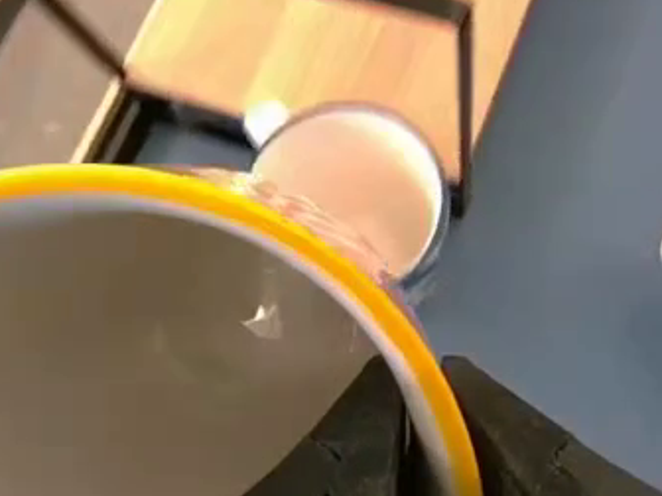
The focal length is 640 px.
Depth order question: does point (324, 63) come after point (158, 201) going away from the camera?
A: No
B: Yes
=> B
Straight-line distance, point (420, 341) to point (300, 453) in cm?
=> 1.9 centimeters.
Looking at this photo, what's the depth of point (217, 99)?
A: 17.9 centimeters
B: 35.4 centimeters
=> B
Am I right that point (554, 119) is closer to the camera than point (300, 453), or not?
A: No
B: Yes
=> A
